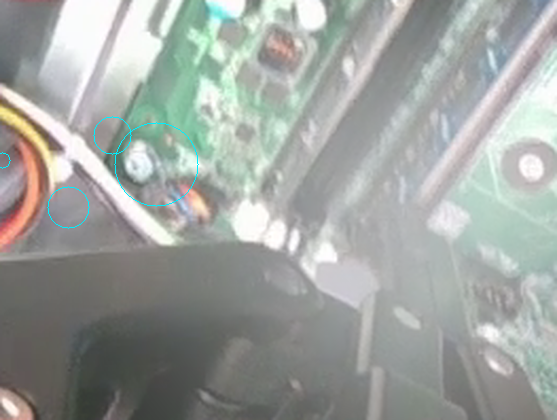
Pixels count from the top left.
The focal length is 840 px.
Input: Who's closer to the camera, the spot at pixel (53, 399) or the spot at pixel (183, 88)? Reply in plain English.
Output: Of the spot at pixel (53, 399) and the spot at pixel (183, 88), the one in front from the camera's view is the spot at pixel (53, 399).
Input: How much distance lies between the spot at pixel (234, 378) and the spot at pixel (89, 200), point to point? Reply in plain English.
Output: The real-world distance between the spot at pixel (234, 378) and the spot at pixel (89, 200) is approximately 10.9 cm.
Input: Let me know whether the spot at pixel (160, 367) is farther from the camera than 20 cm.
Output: no
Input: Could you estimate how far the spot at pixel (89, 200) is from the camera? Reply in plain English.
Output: The spot at pixel (89, 200) has a depth from the camera of 20.9 cm.
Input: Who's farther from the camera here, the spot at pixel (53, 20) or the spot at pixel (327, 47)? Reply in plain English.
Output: Comparing how far the spot at pixel (53, 20) and the spot at pixel (327, 47) are from the camera, the farther is the spot at pixel (53, 20).
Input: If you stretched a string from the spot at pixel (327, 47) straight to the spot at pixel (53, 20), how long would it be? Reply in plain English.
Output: The estimated distance from the spot at pixel (53, 20) to the spot at pixel (327, 47) is 6.5 cm.
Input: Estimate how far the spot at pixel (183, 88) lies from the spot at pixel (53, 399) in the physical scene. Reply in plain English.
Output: Between the spot at pixel (53, 399) and the spot at pixel (183, 88), the distance is 11.4 cm.
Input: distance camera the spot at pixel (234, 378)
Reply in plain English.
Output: The spot at pixel (234, 378) sits 11.0 cm from the camera.
